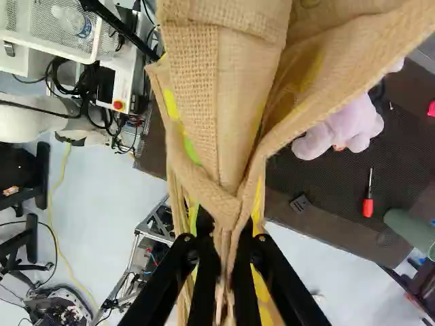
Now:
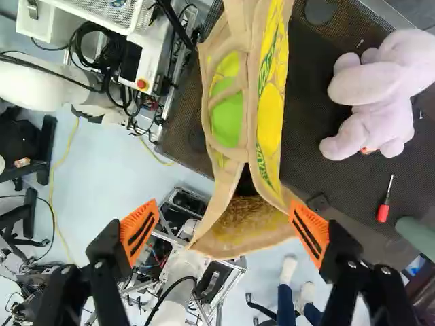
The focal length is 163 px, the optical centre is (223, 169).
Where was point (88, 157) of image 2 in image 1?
[83, 178]
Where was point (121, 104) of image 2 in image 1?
[102, 125]
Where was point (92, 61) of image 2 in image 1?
[71, 88]
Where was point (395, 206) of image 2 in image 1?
[379, 199]
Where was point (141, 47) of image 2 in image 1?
[114, 71]
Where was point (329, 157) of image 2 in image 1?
[302, 157]
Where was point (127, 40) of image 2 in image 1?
[100, 65]
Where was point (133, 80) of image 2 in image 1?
[110, 102]
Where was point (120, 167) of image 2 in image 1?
[114, 185]
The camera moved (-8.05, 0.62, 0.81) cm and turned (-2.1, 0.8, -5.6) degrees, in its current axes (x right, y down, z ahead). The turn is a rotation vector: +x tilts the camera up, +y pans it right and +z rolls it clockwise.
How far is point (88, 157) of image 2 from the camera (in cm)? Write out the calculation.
Match in image 1: (83, 178)
Lens distortion: small
With the camera's turn undone = (83, 178) rotated by (2.1, -0.8, 5.6) degrees = (79, 158)
Shift in x = 79 - 88 = -9 px, too small to triangulate
Estimated depth ≈ 122.0 cm
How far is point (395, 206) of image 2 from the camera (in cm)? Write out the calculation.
Match in image 1: (379, 199)
Lens distortion: too large to triangulate
Estimated depth ≈ 54.7 cm
